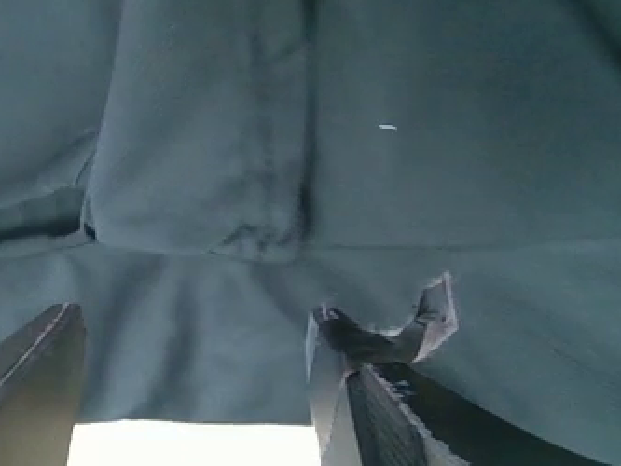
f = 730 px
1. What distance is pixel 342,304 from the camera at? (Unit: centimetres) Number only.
22.2
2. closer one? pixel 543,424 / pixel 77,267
pixel 543,424
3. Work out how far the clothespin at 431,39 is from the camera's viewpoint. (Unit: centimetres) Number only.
can't see any clothespin
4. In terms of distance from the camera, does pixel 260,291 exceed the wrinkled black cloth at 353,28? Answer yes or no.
yes
